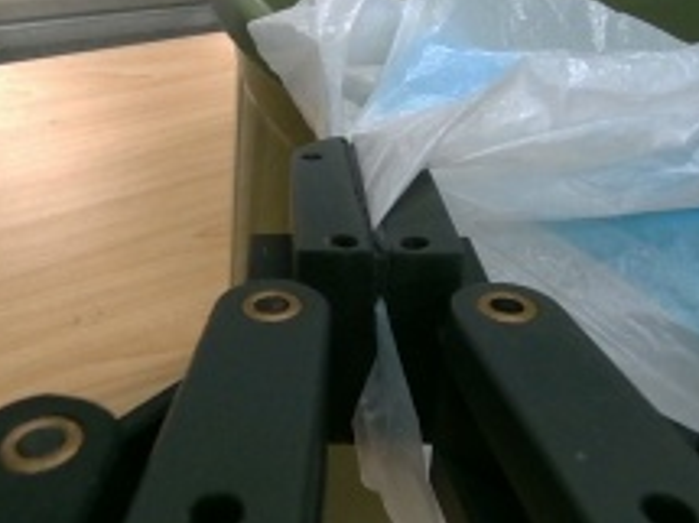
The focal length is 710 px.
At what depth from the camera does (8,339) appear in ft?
1.019

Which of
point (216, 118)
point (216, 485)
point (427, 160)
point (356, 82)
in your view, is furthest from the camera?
point (216, 118)

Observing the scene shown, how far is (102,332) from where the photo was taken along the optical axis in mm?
325

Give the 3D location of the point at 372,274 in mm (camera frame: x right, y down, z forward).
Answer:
(3, 1, 86)

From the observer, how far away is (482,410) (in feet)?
0.229

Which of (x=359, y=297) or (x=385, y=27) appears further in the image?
(x=385, y=27)

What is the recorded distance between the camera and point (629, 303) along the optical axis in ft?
0.416

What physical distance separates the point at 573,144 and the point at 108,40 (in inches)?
71.67

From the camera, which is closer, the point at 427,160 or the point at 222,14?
the point at 427,160

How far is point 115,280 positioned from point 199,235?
0.188 ft

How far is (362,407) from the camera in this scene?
0.094 meters

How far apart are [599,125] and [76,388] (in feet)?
0.816

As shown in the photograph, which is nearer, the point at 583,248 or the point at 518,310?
the point at 518,310

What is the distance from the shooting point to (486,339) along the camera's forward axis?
0.236 feet

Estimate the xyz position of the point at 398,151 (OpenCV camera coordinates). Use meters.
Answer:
(0.008, -0.019, 0.120)

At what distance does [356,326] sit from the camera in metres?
0.087

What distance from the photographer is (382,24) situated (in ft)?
0.524

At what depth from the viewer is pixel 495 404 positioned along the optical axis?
0.067 m

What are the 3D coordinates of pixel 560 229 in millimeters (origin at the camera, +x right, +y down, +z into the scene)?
(40, -6, 136)

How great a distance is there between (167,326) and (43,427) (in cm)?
28.3

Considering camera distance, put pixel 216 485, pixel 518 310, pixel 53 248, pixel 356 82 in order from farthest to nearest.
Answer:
pixel 53 248 > pixel 356 82 > pixel 518 310 > pixel 216 485

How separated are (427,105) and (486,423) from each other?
0.080m

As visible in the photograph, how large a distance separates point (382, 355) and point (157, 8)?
2.042 meters
